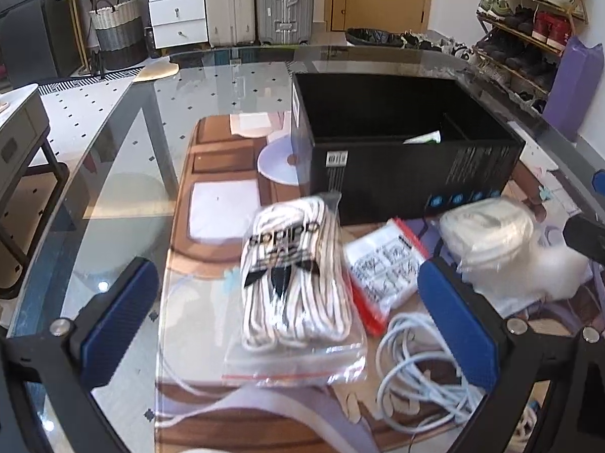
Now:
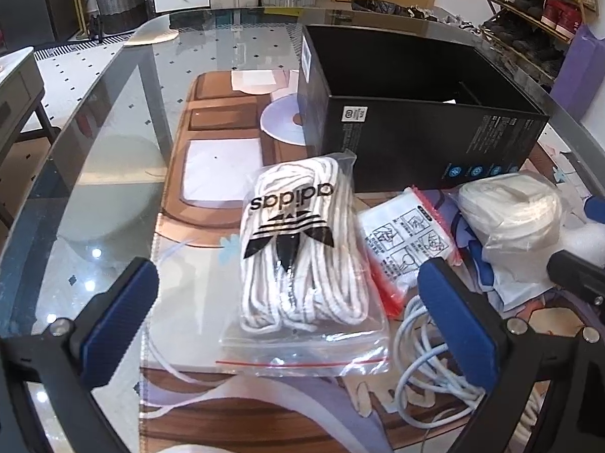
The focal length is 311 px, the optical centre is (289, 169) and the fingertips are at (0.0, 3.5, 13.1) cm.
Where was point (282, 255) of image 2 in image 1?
[276, 284]
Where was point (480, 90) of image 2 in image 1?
[462, 120]
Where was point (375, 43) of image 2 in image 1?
[358, 86]
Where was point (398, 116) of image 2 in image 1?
[377, 157]
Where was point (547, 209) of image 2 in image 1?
[516, 231]
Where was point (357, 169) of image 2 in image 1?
[342, 207]
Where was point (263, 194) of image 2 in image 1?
[260, 232]
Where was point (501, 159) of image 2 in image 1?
[480, 186]
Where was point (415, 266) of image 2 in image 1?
[394, 290]
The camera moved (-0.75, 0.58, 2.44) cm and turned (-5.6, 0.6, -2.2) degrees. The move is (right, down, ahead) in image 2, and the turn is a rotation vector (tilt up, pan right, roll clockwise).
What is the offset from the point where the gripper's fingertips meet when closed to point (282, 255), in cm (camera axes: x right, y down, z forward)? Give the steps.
In image 1: (276, 284)
Lens distortion: small
Without the rotation = (276, 284) rotated by (5.6, -0.6, 2.2) degrees = (269, 250)
Parallax in x = 269 - 282 = -13 px
Pixels from centre = 269 - 289 = -20 px
Depth = (focal length × move right - pixels from centre × move ahead) / parallax = (311 × (-0.75) - (-20) × 2.44) / (-13) = (-233.25 - (-48.8)) / (-13) = -184.45 / (-13) = 14.2 cm
Right of the camera = (x - centre x) × depth / focal length = (282 - 289) × 14.2 / 311 = -0.3 cm
Down from the camera = (y - centre y) × depth / focal length = (255 - 169) × 14.2 / 311 = 3.9 cm
Offset = (right, down, depth) - fingertips = (-0.3, 3.9, 14.2) - (0.0, 3.5, 13.1) = (-0.3, 0.4, 1.1) cm
Between the fingers? maybe
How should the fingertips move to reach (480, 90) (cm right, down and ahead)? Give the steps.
In image 1: (462, 120)
Lens distortion: too large to triangulate
Estimated depth ≈ 24.9 cm
Right of the camera ≈ 18.1 cm
Down from the camera ≈ -7.6 cm
Offset = (right, down, depth) - fingertips = (18.1, -7.6, 24.9) - (0.0, 3.5, 13.1) = (18.1, -11.1, 11.8) cm
Between the fingers? no
